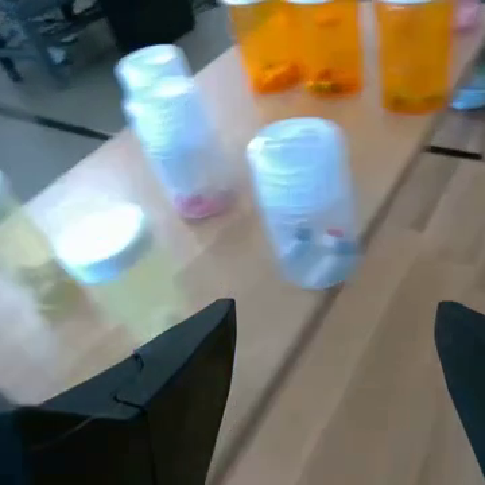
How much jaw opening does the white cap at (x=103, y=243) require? Around 2.6cm
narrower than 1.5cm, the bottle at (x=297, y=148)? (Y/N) N
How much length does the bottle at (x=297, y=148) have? Around 6.7cm
